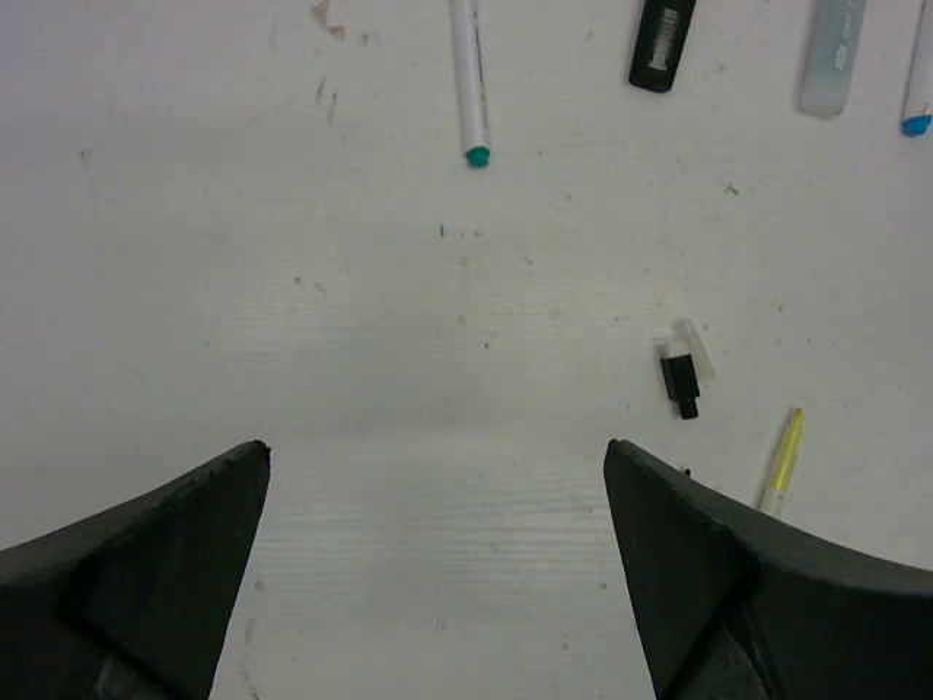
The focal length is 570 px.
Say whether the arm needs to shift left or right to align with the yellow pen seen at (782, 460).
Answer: Right.
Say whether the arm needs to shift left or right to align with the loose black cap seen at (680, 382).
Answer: Right.
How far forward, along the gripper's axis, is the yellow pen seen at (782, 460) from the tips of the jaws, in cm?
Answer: I'd say 7.7cm.
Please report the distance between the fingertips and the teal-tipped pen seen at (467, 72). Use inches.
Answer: 8.8in, roughly.
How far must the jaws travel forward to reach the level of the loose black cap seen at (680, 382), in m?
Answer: 0.102m or so.
